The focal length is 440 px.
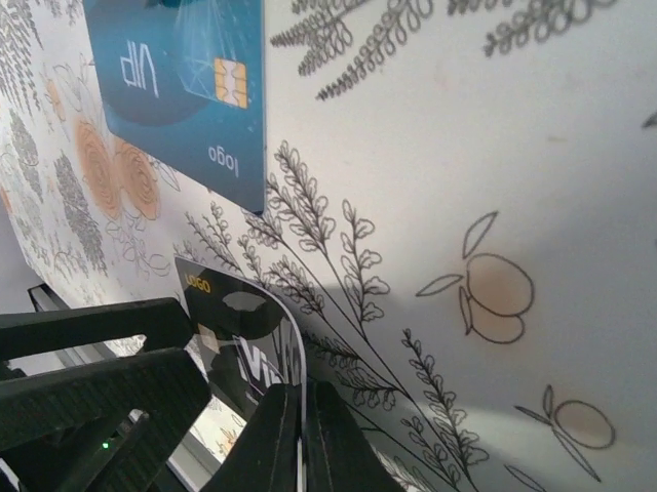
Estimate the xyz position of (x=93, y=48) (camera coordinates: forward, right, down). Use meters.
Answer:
(0.130, -0.072, -0.061)

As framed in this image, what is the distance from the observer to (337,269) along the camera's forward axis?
0.273ft

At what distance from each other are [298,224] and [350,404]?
1.59 inches

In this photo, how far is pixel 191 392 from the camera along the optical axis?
0.101 m

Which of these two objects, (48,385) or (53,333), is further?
(53,333)

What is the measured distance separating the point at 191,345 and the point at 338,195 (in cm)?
10.6

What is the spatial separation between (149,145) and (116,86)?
0.071 feet

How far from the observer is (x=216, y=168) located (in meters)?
0.101

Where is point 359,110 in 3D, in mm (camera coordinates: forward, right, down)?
(67, 5, -20)

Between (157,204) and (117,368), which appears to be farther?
(157,204)

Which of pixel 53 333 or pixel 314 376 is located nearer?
pixel 314 376

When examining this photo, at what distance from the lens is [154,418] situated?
9.7 centimetres

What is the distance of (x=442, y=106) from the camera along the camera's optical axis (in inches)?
2.25

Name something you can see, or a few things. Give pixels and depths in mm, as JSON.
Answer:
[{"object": "teal card", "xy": [180, 82], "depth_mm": 100}]

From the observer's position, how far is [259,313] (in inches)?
4.28

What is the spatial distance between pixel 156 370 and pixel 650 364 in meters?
0.089

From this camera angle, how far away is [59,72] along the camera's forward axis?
0.535ft

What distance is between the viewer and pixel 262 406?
0.080 m
